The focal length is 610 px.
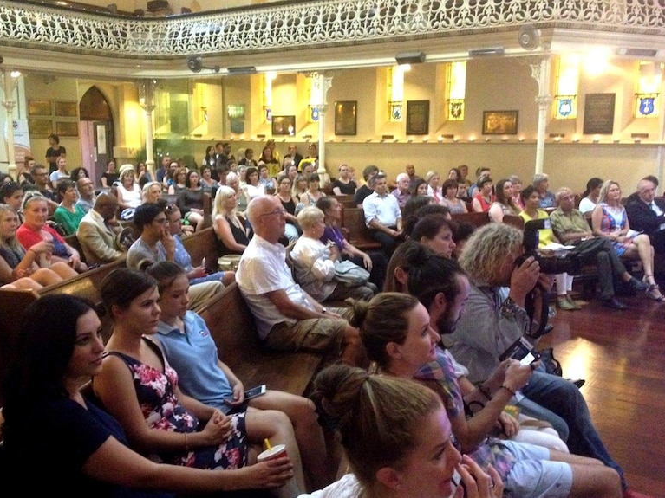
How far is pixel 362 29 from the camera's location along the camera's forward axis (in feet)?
34.8

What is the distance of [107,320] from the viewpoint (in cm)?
333

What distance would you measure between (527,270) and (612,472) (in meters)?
0.90

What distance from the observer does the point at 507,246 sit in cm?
288

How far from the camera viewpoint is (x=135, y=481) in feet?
5.75

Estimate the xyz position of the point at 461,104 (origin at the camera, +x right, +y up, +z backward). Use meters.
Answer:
(2.73, 3.07, -13.01)

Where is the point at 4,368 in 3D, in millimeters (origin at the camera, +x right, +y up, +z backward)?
(-1494, -545, -2771)

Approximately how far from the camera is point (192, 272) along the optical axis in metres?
4.63

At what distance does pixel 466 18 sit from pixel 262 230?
23.7 ft

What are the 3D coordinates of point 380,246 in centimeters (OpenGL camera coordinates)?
(56, 3, -725)

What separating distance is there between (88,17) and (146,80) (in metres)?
1.81

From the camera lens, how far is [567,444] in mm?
2875

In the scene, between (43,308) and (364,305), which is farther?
(364,305)

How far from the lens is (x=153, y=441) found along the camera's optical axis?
2.04 metres

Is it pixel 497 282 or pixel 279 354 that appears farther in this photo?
pixel 279 354

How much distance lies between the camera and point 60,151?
1276 cm

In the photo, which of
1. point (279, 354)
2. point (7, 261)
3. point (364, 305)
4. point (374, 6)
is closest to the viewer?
point (364, 305)

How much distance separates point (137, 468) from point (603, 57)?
31.8 feet

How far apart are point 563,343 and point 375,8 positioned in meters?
7.29

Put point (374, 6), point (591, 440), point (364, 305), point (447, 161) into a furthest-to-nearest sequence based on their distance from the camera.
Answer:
point (447, 161) > point (374, 6) > point (591, 440) > point (364, 305)

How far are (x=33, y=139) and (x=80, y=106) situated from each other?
2183 mm

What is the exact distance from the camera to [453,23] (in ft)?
31.5

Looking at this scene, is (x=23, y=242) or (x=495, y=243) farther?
(x=23, y=242)
